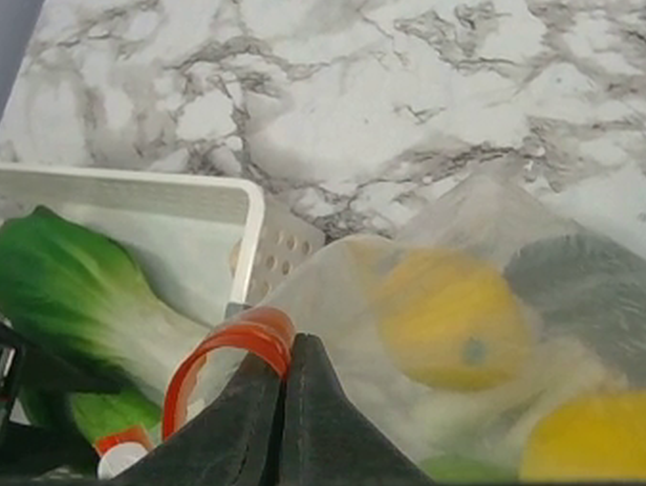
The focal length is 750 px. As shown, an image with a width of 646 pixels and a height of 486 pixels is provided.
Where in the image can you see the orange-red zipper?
[232, 345]

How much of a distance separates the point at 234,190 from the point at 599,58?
0.677ft

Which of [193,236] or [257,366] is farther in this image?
[193,236]

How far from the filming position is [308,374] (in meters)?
0.117

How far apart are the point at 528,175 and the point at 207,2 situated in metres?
0.304

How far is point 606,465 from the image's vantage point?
0.748 ft

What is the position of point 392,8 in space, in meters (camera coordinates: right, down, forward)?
(0.044, -0.149, 0.478)

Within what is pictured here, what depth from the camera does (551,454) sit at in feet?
0.789

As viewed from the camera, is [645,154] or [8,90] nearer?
[645,154]

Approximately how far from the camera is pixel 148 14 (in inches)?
24.28

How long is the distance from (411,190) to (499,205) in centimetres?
5.9

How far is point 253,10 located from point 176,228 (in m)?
0.168

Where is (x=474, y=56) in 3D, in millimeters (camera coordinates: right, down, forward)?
(88, -108, 437)

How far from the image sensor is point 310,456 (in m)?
0.085

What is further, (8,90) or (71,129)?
(8,90)

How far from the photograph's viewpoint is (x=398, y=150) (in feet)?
1.478

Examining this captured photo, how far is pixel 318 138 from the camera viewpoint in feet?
1.598

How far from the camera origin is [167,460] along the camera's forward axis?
0.277ft
